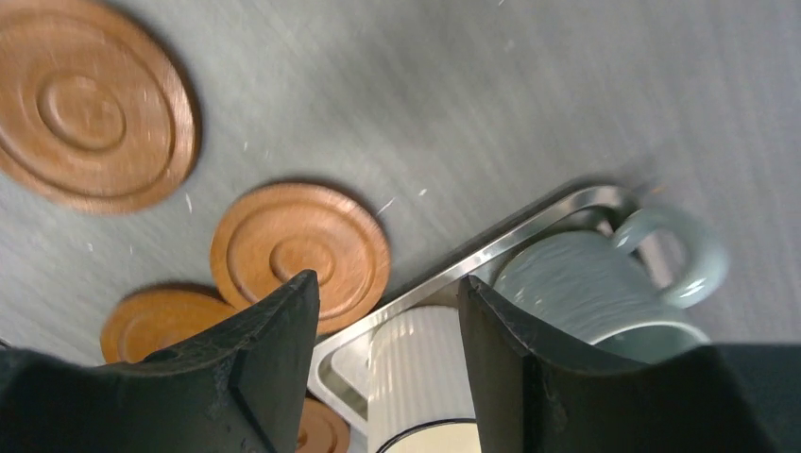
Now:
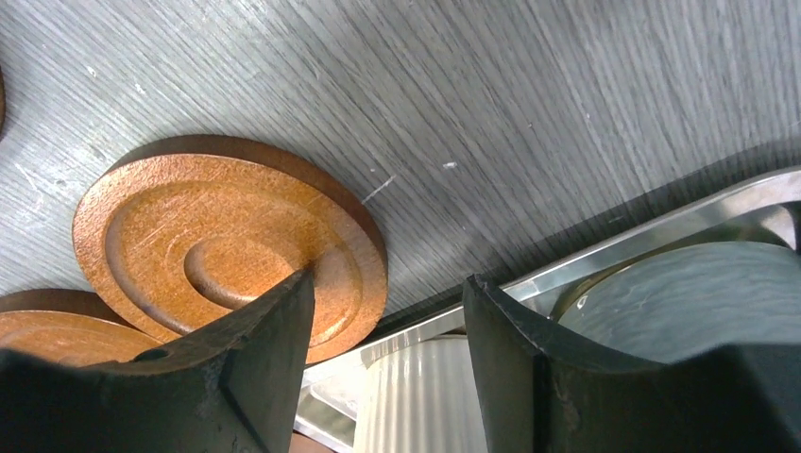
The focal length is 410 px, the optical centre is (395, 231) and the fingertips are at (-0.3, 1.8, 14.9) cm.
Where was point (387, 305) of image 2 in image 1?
[389, 280]
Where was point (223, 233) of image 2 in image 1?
[295, 235]
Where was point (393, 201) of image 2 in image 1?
[394, 213]
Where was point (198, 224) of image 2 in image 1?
[282, 229]
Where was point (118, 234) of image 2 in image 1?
[236, 236]
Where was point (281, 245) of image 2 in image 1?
[327, 242]
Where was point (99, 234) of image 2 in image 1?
[225, 237]
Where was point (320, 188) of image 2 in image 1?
[353, 206]
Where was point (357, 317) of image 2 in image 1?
[370, 289]
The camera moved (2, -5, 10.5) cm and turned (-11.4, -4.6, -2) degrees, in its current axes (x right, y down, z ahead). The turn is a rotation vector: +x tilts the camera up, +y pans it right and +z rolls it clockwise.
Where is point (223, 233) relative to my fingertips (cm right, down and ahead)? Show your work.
In image 1: (295, 235)
Lens distortion: small
With the camera's turn undone = (295, 235) rotated by (11.4, 4.6, 2) degrees = (329, 150)
Shift in x = 329 - 223 = 106 px
Pixels from centre = 329 - 395 = -66 px
Depth = (focal length · move right - pixels from centre · move ahead) / shift = (410 · 2 - (-66) · 10.5) / 106 = (820 - (-693)) / 106 = 1513 / 106 = 14.3 cm
Right of the camera = (x - centre x) · depth / focal length = (223 - 395) · 14.3 / 410 = -6.0 cm
Down from the camera = (y - centre y) · depth / focal length = (233 - 231) · 14.3 / 410 = 0.1 cm
Offset = (right, down, depth) - fingertips = (-6.0, 0.1, 14.3) - (-0.3, 1.8, 14.9) = (-5.7, -1.7, -0.6) cm
If I closed now, would that point be between the fingertips? no
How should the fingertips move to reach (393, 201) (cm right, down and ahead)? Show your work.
In image 1: (394, 213)
Lens distortion: small
With the camera's turn undone = (394, 213) rotated by (11.4, 4.6, 2) degrees = (430, 130)
Shift in y = 130 - 201 = -71 px
Pixels from centre = 130 - 231 = -101 px
Depth = (focal length · move down - pixels from centre · move ahead) / shift = (410 · (-5) - (-101) · 10.5) / (-71) = (-2050 - (-1060.5)) / (-71) = -989.5 / (-71) = 13.9 cm
Right of the camera = (x - centre x) · depth / focal length = (393 - 395) · 13.9 / 410 = -0.1 cm
Down from the camera = (y - centre y) · depth / focal length = (201 - 231) · 13.9 / 410 = -1.0 cm
Offset = (right, down, depth) - fingertips = (-0.1, -1.0, 13.9) - (-0.3, 1.8, 14.9) = (0.2, -2.8, -1.0) cm
If I closed now, would that point be between the fingertips? no
